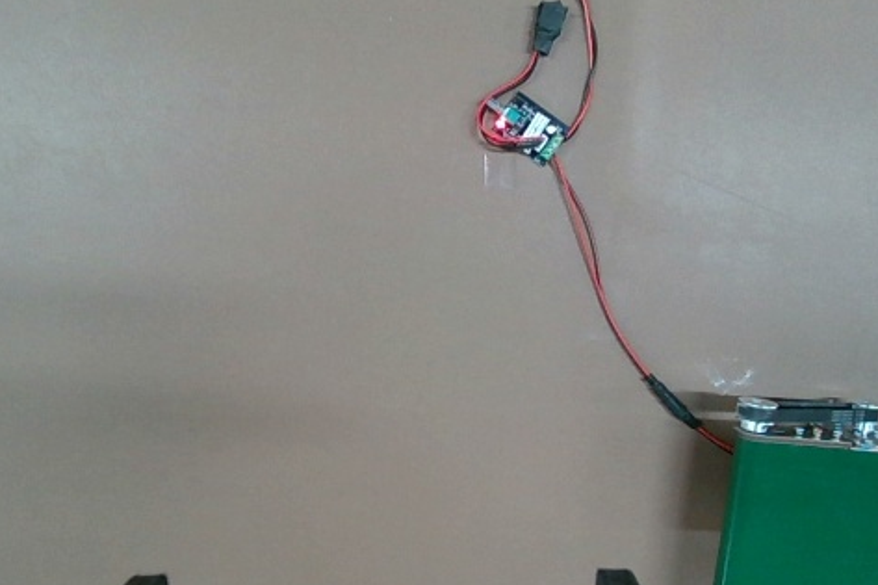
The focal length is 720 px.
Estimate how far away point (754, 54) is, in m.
0.55
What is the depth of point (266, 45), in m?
0.54
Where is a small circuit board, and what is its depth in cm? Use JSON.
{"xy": [524, 117], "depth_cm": 54.3}
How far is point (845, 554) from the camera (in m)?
0.53
